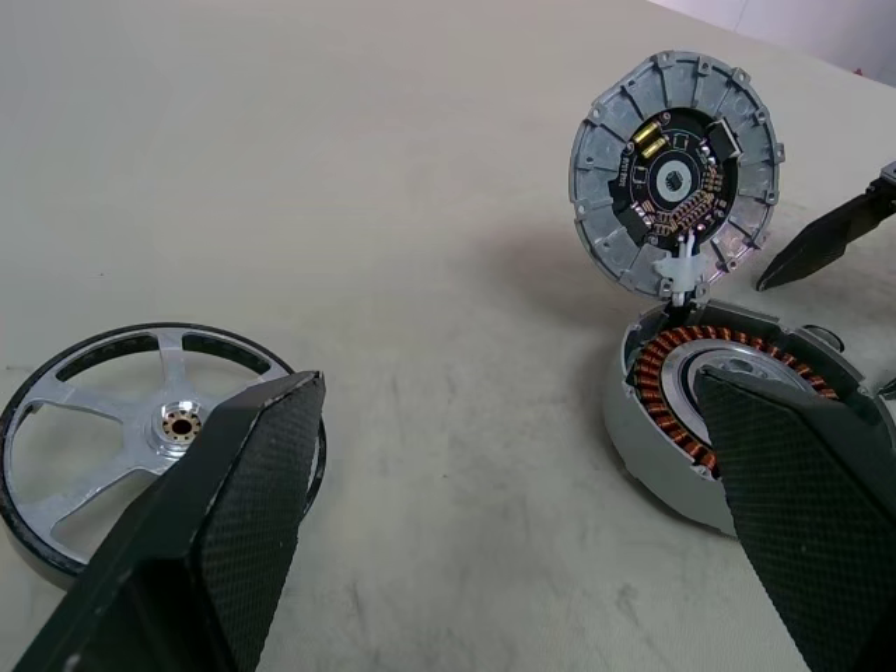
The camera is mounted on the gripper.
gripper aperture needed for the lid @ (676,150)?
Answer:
Probably around 7.9 centimeters.
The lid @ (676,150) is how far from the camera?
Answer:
19.2 centimeters from the camera.
